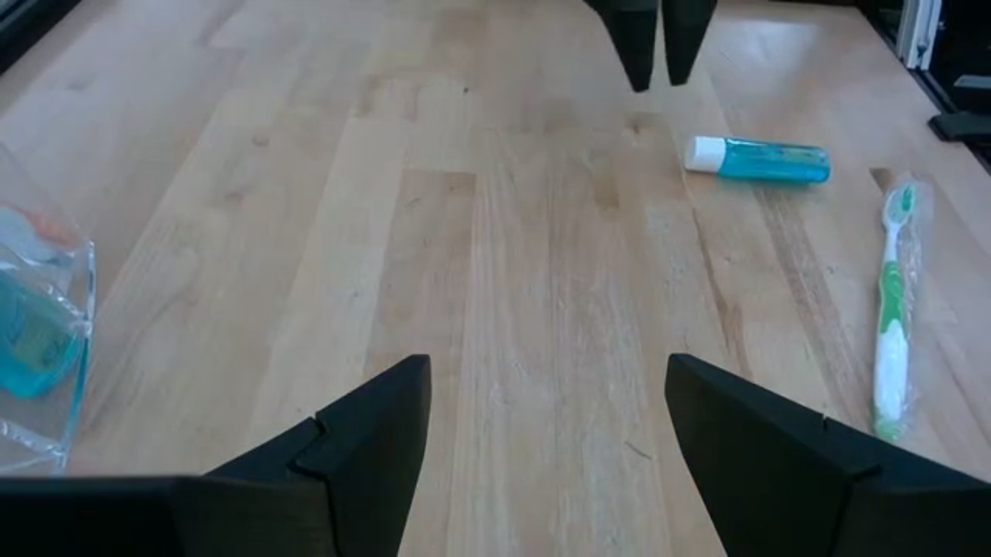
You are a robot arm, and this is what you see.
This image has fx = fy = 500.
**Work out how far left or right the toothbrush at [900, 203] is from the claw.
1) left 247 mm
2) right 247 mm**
2

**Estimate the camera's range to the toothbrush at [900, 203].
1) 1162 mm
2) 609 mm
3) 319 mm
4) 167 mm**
3

